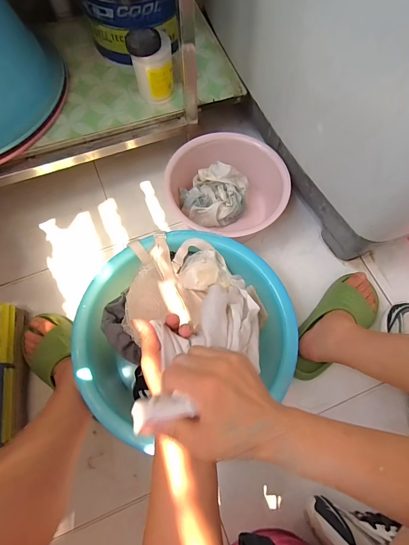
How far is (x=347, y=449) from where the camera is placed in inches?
10.10

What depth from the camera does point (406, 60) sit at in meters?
0.39

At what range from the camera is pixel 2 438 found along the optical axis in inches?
21.70

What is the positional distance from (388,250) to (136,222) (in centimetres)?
59.7

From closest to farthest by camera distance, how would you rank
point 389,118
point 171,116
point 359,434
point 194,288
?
point 359,434
point 389,118
point 194,288
point 171,116

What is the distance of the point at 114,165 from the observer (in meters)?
0.84

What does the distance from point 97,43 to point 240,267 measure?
0.62m

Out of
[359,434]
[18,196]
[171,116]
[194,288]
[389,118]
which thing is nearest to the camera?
[359,434]

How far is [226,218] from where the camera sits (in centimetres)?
74.4

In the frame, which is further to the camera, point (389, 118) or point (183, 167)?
point (183, 167)

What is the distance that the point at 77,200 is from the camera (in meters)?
0.80

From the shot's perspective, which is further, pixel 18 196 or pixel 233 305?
pixel 18 196

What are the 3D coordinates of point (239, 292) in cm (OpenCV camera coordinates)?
(5.4, 3.1, 48.9)

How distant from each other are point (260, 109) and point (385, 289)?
1.612 feet

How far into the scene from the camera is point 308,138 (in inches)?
23.09

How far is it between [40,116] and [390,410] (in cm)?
93.5

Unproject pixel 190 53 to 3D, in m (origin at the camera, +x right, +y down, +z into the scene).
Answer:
(-0.025, -0.395, 0.578)

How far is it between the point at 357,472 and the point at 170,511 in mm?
165

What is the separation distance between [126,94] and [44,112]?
0.594 feet

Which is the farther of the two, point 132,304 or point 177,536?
point 132,304

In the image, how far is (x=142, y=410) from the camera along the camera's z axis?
27.1cm

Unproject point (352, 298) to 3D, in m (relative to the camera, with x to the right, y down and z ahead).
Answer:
(0.294, 0.051, 0.635)

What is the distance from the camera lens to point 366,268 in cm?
73.7
